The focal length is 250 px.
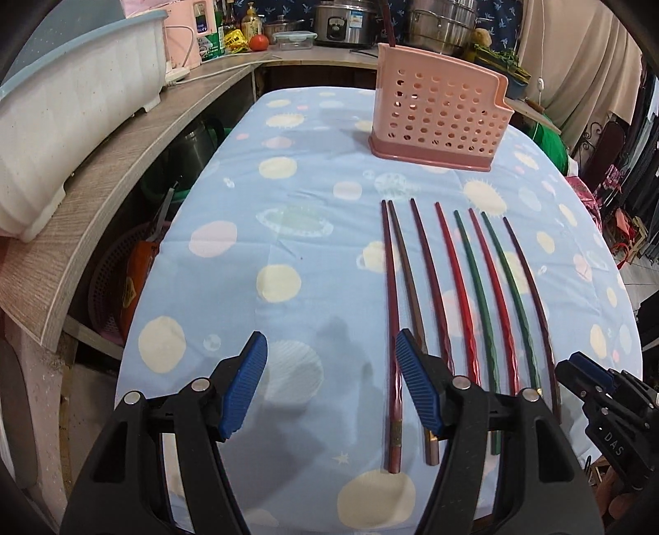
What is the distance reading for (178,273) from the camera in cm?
19.8

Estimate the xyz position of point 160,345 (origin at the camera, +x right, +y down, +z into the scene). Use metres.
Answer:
(-0.134, 0.063, 0.161)

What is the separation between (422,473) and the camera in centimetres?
12.0

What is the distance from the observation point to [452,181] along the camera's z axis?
0.922ft

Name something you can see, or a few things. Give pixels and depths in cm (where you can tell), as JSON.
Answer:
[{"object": "blue patterned tablecloth", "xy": [288, 230], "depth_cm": 22.7}, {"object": "pink perforated utensil holder", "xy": [438, 119], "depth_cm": 24.5}, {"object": "rice cooker", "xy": [346, 20]}, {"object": "wooden shelf", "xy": [103, 197]}]

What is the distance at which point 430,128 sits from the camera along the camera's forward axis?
257mm

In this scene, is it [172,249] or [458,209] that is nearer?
[172,249]

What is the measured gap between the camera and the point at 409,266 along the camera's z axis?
8.19 inches

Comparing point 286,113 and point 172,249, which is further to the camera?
point 286,113

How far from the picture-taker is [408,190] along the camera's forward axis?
10.44 inches

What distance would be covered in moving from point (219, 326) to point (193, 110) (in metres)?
0.303

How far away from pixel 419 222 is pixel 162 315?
0.821ft

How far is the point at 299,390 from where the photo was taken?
0.505 feet

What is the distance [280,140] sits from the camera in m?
0.316

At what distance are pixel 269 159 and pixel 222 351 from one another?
0.233 m

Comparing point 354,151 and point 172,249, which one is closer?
point 172,249

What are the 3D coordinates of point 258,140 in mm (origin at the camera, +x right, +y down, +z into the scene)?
(-102, -179, 318)

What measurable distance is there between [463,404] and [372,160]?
292mm
